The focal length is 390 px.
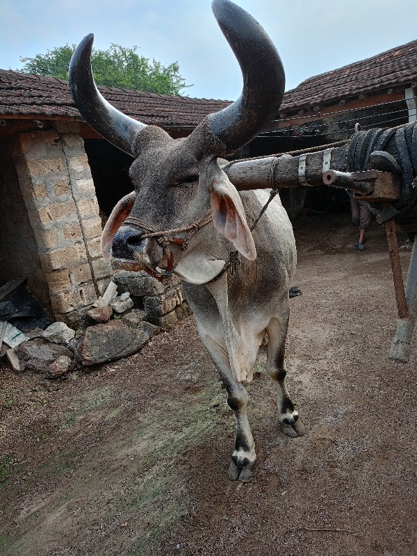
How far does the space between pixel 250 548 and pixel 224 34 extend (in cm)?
247

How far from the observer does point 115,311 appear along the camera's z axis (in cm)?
520

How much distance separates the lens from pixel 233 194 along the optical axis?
1.77 metres

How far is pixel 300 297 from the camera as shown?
19.7 ft

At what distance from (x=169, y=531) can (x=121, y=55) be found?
29919mm

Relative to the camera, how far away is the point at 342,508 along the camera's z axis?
2.23m

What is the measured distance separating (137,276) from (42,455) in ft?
8.33

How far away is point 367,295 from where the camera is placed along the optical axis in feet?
18.5

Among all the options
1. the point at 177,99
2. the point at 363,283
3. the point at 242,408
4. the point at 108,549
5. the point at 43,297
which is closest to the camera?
the point at 108,549

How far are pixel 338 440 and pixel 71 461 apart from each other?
2.04 metres

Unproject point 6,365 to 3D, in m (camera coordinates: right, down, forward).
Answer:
(-2.29, 1.00, 4.46)

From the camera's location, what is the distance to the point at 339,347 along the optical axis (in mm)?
4215

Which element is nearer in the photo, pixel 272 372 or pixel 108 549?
pixel 108 549

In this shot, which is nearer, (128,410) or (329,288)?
(128,410)

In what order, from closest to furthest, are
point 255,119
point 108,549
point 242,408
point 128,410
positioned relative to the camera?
point 255,119, point 108,549, point 242,408, point 128,410

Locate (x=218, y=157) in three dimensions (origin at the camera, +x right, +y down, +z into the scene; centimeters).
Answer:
(5, -60, 197)

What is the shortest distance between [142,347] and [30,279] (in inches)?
72.4

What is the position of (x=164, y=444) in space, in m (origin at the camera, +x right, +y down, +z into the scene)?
(-0.35, 1.30, 3.07)

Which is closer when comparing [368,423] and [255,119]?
[255,119]

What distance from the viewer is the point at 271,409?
10.7ft

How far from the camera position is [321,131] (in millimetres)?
9672

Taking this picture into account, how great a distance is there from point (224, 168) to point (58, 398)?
3.13 metres

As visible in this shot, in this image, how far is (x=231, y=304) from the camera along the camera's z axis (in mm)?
2342
